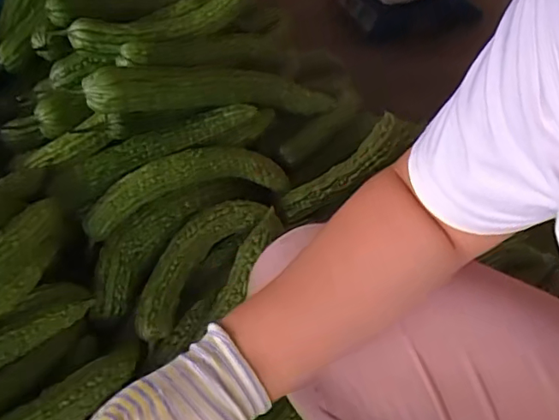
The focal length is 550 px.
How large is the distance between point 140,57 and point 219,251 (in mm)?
248

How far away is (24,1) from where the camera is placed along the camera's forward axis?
0.753 m

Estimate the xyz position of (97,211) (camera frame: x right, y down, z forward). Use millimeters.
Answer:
(-211, 2, 635)

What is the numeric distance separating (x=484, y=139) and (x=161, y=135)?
43.9cm

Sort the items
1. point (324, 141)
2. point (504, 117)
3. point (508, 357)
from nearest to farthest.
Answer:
point (504, 117) → point (508, 357) → point (324, 141)

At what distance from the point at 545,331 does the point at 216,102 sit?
43.6 centimetres

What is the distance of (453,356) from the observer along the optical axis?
0.391m

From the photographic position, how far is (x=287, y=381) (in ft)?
1.167

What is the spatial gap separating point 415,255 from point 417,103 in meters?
1.197

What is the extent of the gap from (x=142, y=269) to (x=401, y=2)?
0.960 metres

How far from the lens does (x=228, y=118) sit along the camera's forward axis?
0.657 m

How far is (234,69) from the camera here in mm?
678

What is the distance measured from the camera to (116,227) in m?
0.641

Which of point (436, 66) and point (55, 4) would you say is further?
point (436, 66)

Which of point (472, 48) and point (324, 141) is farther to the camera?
point (472, 48)

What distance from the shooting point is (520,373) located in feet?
1.280

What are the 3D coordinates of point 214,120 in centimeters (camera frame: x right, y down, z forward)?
(-7.8, -10.7, 65.6)

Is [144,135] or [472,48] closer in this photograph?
[144,135]

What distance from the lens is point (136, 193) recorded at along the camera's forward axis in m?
0.633

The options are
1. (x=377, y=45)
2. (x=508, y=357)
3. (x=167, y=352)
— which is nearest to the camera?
(x=508, y=357)

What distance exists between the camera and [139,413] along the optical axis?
304mm

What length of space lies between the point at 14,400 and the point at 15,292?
109 millimetres

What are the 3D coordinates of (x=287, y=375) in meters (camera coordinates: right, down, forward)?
(0.005, 0.108, 0.355)
